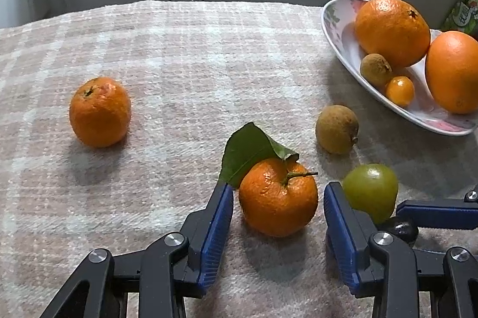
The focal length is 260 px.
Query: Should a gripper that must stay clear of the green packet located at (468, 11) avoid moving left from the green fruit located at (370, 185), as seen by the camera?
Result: no
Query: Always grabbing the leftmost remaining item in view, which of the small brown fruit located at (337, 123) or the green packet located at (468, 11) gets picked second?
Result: the green packet
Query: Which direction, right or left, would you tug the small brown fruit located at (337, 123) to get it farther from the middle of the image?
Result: right
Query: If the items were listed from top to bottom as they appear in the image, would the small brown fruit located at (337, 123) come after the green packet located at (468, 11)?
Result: yes
